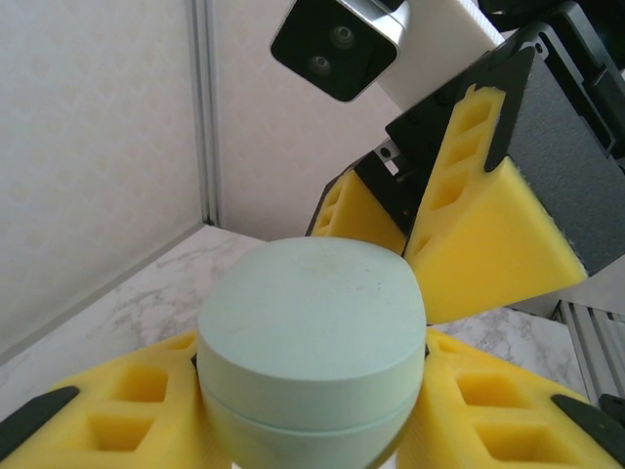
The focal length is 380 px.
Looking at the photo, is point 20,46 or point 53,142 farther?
point 53,142

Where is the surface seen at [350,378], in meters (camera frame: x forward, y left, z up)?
(0.058, -0.006, -0.022)

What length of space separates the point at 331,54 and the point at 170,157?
65.8 centimetres

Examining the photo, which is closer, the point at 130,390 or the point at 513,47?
the point at 130,390

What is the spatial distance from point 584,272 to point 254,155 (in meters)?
0.76

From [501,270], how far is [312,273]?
0.04 m

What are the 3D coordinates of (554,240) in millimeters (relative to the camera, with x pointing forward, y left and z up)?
(86, -55, -1)

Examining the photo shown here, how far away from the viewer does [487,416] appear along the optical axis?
0.06 metres

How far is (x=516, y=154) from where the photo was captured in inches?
3.37

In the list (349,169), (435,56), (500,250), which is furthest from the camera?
(349,169)

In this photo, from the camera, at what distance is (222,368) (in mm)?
62

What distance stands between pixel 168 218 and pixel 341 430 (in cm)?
77.9

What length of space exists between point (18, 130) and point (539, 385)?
57.7 centimetres

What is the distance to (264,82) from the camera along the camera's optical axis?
0.72 meters

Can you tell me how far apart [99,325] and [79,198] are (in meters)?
0.19

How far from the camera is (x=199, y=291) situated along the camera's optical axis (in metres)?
0.64

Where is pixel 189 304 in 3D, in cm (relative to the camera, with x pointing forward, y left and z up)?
(60.8, 19.1, -11.1)

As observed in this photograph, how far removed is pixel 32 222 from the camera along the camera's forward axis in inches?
20.04

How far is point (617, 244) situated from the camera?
0.10 m

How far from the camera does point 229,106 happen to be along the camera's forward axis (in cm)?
77.6

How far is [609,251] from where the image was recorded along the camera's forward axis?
9.4cm

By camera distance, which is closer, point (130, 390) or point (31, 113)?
point (130, 390)

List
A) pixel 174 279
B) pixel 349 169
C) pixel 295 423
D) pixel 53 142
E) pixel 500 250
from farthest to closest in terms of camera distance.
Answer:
pixel 174 279, pixel 53 142, pixel 349 169, pixel 500 250, pixel 295 423
